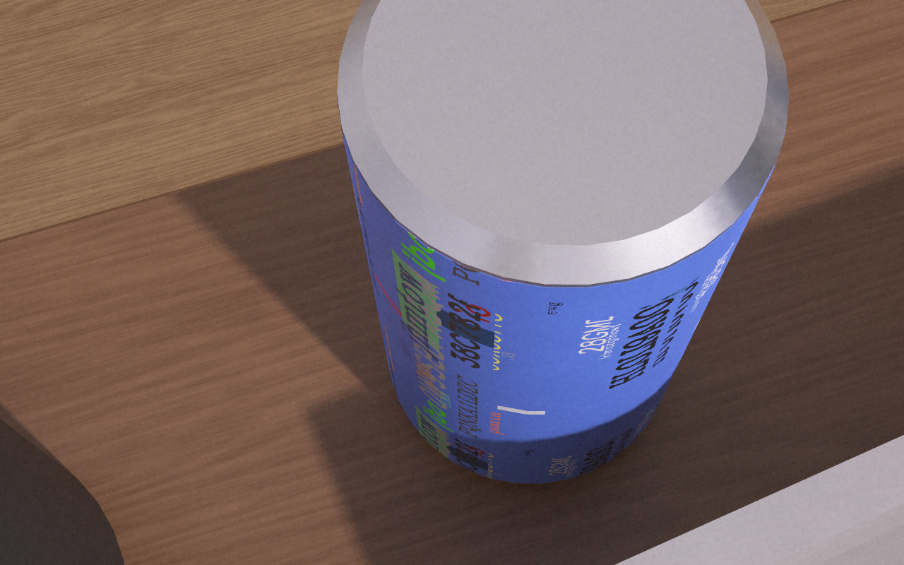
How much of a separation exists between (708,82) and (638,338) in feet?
0.14

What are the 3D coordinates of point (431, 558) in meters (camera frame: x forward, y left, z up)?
(0.261, 0.005, -0.062)

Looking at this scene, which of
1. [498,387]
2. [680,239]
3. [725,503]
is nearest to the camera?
[680,239]

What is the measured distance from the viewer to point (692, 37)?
0.17m

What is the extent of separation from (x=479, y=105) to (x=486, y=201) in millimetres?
15

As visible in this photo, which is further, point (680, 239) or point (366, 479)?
point (366, 479)

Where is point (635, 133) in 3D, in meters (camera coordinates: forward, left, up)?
(0.163, -0.026, 0.021)

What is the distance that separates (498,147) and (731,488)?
5.33 inches

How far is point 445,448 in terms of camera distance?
25.7 cm

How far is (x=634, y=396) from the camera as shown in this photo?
0.22 metres

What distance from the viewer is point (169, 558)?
0.26 metres

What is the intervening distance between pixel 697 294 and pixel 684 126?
1.24 inches

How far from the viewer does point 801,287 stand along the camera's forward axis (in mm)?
285

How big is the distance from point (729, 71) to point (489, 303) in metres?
0.05

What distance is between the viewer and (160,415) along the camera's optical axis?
0.28 meters

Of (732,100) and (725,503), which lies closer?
(732,100)

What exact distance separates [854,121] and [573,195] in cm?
17.2

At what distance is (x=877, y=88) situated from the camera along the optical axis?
0.31 meters

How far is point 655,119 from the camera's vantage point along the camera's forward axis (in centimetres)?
16.4

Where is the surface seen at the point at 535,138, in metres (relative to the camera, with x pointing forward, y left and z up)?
(0.163, -0.012, 0.020)

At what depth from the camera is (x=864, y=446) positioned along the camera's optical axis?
0.27m

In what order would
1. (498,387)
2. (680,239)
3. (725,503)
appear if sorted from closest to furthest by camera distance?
(680,239), (498,387), (725,503)
